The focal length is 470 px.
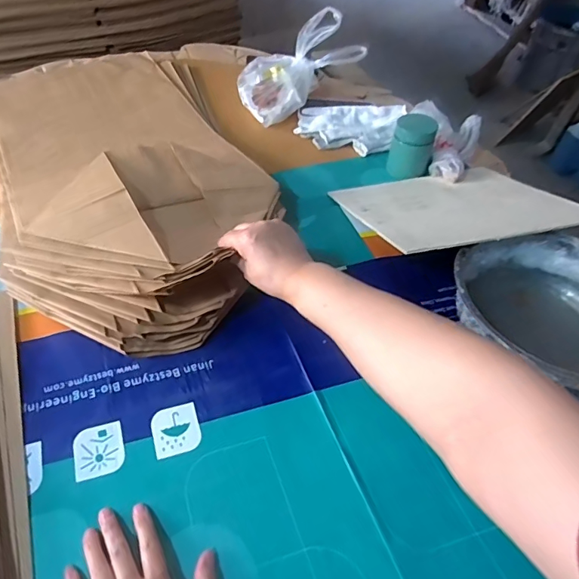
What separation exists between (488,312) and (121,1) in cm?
112.5

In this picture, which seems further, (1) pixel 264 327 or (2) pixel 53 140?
(2) pixel 53 140

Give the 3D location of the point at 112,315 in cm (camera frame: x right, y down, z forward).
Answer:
(-20.6, 2.9, 52.1)

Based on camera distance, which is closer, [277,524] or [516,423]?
[516,423]

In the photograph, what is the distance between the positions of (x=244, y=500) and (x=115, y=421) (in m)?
0.155

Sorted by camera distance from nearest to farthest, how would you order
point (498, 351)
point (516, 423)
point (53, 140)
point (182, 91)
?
point (516, 423)
point (498, 351)
point (53, 140)
point (182, 91)

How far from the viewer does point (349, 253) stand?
2.248ft

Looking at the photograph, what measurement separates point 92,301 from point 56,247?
2.97 inches

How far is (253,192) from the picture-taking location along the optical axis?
65.5 cm

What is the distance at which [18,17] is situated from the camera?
41.05 inches

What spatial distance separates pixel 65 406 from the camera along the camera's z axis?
494 mm

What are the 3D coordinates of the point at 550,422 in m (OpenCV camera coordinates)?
(0.148, 0.075, 0.305)

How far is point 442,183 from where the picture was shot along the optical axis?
782 mm

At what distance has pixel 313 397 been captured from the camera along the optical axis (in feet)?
1.773

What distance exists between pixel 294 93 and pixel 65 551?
820 millimetres

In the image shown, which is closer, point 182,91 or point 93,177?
point 93,177

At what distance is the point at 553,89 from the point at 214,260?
80.91 inches

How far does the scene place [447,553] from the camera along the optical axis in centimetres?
46.2

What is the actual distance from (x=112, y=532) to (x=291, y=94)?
78.7cm

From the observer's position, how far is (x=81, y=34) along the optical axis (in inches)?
44.09

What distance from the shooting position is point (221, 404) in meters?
0.525

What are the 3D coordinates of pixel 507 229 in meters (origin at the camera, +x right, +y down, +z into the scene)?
(0.275, -0.080, 0.645)

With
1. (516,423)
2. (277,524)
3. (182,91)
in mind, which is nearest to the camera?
(516,423)
